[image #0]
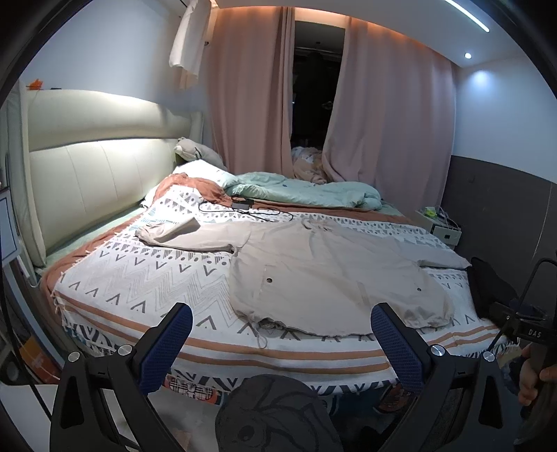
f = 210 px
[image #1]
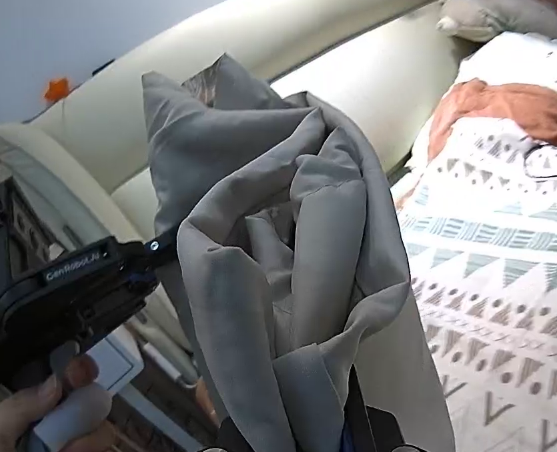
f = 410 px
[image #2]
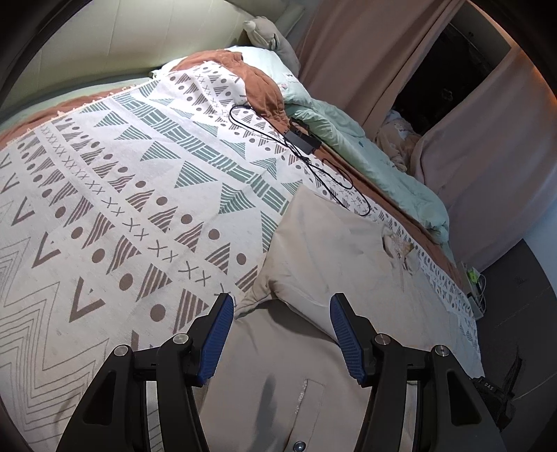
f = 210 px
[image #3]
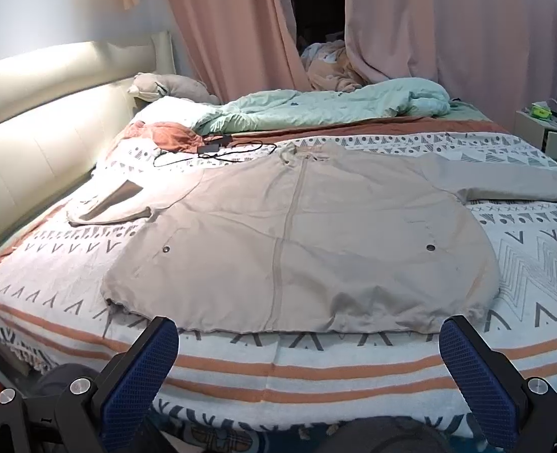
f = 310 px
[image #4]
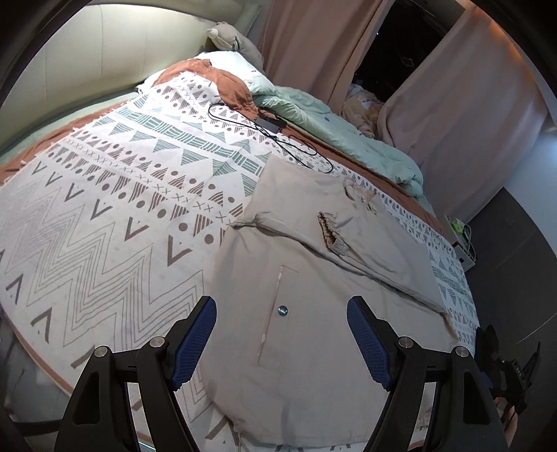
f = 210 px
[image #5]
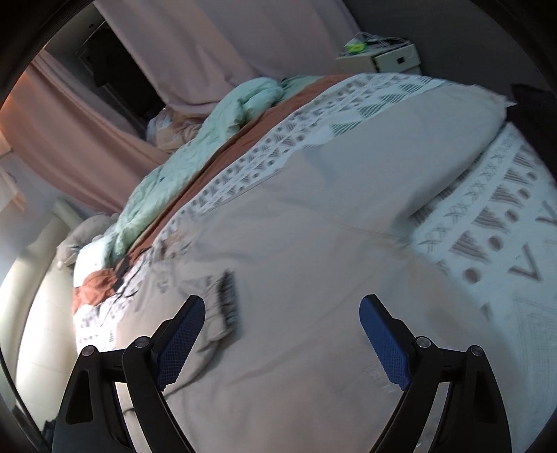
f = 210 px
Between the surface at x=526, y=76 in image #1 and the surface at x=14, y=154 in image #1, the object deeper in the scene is the surface at x=526, y=76 in image #1.
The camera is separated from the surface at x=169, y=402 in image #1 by 775 millimetres.
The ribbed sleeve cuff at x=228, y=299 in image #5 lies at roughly 281 millimetres from the camera.
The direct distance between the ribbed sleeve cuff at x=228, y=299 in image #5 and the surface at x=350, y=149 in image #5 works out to 319 millimetres.
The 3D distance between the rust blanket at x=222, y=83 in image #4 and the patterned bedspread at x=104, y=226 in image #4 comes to 738 millimetres.
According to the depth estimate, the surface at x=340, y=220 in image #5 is 258 millimetres from the camera.
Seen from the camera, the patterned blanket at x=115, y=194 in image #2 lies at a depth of 207 millimetres.
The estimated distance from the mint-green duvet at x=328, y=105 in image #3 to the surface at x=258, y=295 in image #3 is 1247 millimetres.
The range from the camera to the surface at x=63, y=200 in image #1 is 729 millimetres.
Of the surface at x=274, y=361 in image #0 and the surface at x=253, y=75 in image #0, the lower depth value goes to the surface at x=274, y=361 in image #0.
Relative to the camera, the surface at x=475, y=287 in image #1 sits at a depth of 583 millimetres.
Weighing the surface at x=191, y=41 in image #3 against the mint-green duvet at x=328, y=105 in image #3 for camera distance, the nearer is the mint-green duvet at x=328, y=105 in image #3.
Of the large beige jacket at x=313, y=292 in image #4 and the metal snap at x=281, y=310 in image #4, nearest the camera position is the metal snap.
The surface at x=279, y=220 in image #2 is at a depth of 355 millimetres.
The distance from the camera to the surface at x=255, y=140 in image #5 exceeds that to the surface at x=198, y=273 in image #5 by 246 millimetres.
